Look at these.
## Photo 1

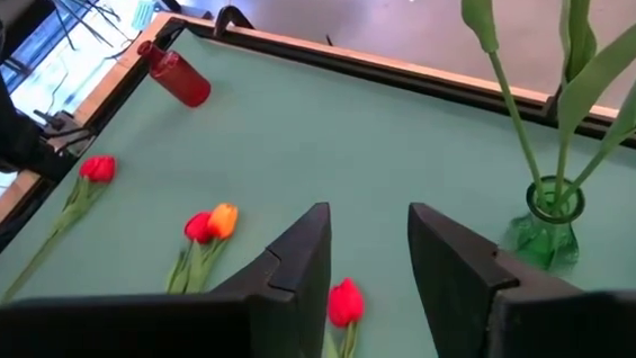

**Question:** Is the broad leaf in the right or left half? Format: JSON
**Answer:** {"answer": "right"}

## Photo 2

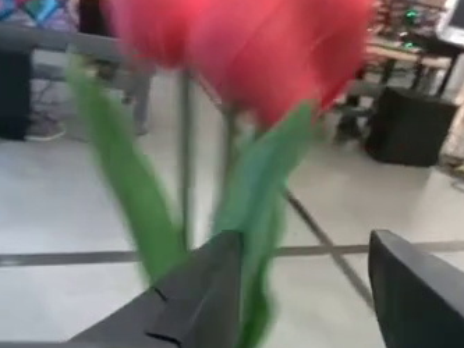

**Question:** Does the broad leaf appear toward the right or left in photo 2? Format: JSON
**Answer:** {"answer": "left"}

